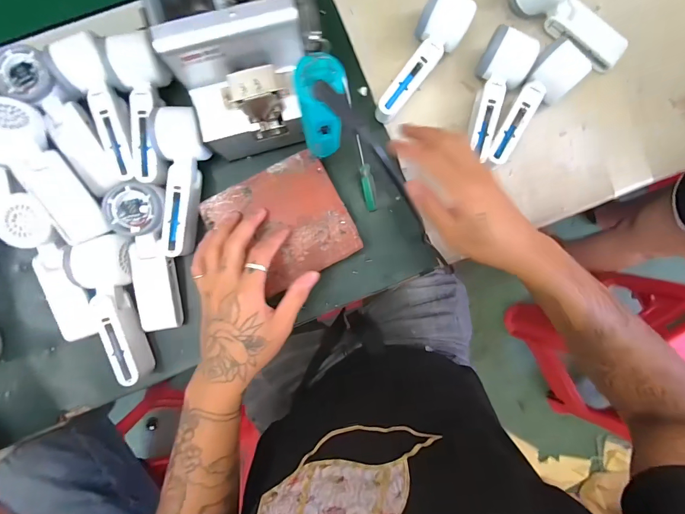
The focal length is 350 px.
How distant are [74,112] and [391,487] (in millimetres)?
502

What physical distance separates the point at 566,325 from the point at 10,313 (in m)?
0.62

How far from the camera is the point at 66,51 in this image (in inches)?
14.98

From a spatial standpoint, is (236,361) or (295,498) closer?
(295,498)

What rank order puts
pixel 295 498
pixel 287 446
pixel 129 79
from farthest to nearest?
1. pixel 287 446
2. pixel 129 79
3. pixel 295 498

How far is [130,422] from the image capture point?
936 millimetres

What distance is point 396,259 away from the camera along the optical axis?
1.467 ft

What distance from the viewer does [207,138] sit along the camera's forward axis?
1.190 feet

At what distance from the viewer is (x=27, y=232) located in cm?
39.0

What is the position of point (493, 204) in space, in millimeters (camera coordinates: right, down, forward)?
(142, -49, 321)

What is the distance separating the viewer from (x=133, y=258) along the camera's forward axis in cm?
40.8

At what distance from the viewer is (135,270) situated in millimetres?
410

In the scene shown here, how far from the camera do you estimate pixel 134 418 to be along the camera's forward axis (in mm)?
943

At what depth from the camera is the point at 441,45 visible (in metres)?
0.40

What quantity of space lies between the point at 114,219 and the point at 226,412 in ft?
0.78

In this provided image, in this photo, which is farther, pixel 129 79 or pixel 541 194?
pixel 541 194

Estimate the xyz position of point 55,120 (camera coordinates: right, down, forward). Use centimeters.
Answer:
(-32.1, -15.5, 40.7)

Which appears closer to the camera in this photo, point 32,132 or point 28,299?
point 32,132

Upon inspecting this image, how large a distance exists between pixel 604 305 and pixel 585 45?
33.3 centimetres

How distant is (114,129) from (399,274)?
36.7cm

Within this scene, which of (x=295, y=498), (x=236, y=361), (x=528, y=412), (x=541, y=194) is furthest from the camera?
(x=528, y=412)

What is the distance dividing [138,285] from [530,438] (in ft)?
4.18

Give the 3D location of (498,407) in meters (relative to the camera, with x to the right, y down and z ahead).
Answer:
(0.544, 0.520, 1.213)
